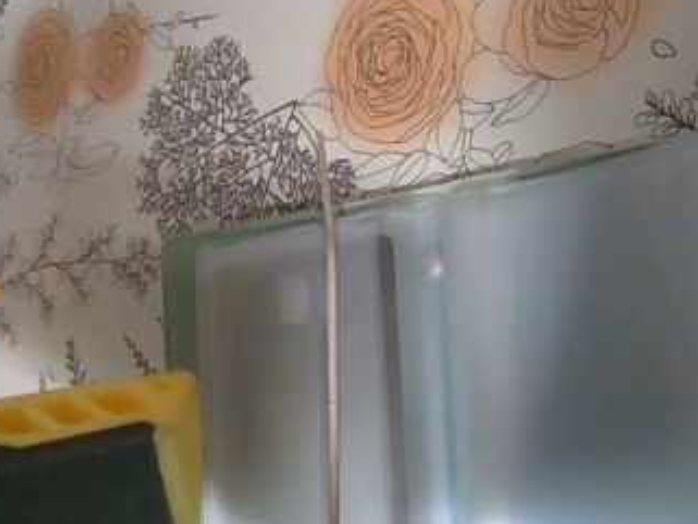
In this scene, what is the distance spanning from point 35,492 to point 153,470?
23 millimetres

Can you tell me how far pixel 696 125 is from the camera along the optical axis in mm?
147

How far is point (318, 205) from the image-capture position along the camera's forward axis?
0.200 meters

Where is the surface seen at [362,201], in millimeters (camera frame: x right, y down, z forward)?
(3, -13, 191)

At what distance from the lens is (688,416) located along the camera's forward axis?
0.448ft

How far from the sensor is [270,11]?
216 mm

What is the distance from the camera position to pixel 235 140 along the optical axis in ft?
0.721

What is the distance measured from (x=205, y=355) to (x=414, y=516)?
7.5 cm

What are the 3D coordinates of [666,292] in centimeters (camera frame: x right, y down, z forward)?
(5.2, 0.5, 14.0)

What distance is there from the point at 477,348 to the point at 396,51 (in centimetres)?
6.9

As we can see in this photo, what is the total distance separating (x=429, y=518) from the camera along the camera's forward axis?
0.547 ft

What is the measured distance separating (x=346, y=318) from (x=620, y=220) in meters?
0.062

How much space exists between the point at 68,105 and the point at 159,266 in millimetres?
73

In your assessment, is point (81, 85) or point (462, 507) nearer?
point (462, 507)

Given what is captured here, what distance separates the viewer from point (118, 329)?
9.67 inches

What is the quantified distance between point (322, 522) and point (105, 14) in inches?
6.63

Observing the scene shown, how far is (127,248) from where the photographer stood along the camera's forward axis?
246 millimetres

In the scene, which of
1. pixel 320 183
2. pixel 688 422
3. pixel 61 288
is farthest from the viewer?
pixel 61 288

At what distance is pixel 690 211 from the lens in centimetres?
13.9

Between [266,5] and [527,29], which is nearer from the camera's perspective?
[527,29]

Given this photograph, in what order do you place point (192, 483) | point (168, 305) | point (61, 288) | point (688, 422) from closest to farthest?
point (688, 422) → point (192, 483) → point (168, 305) → point (61, 288)

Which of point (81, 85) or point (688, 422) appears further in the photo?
point (81, 85)

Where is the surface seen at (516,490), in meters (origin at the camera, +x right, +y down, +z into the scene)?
(0.031, 0.042, 0.155)
